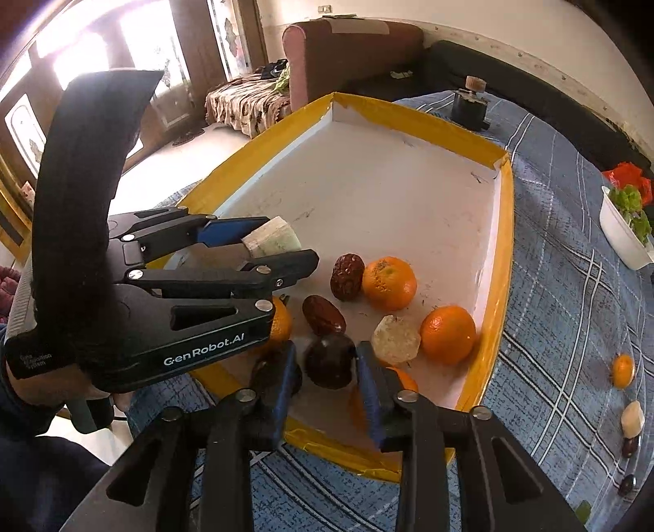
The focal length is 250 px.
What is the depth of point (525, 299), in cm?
16.0
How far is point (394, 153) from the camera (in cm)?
24.9
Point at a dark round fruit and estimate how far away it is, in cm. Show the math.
Position in the image: (330, 355)
Edges: (325, 387), (333, 333)
Apparent size = sqrt((333 - 325)^2 + (387 - 333)^2) = 55 px
True size: about 2.7 cm
Distance from the camera = focal length * true size / apparent size = 250 * 2.7 / 55 = 12.3 cm
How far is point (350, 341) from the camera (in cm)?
12.1
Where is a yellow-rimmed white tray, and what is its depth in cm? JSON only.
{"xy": [368, 178], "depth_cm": 22.9}
